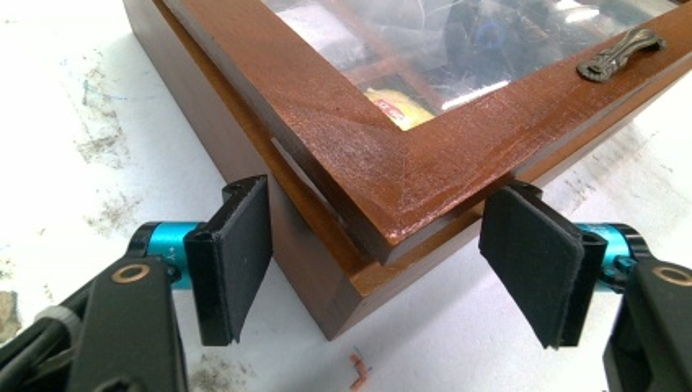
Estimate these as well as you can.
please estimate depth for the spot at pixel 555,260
About 2.8 inches
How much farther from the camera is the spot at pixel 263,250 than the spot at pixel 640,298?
About 1.2 inches
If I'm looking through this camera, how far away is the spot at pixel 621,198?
About 7.7 inches
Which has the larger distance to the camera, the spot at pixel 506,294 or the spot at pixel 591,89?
The spot at pixel 506,294
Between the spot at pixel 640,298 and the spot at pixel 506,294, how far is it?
About 3.6 inches
